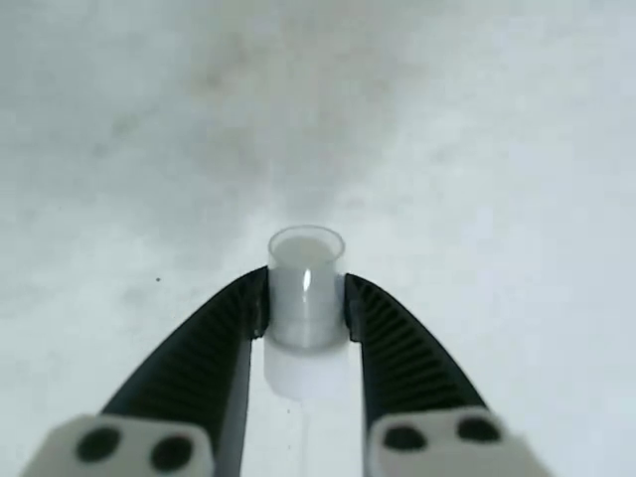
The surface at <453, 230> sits 17.3 centimetres from the camera.
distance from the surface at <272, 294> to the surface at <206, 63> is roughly 6.9 centimetres
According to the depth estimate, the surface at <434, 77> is 14.3 centimetres from the camera.
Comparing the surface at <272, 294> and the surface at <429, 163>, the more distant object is the surface at <429, 163>.
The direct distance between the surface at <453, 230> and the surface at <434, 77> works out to 5.9 centimetres.
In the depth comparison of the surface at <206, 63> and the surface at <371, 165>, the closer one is the surface at <206, 63>.
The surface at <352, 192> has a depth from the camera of 15.6 centimetres.
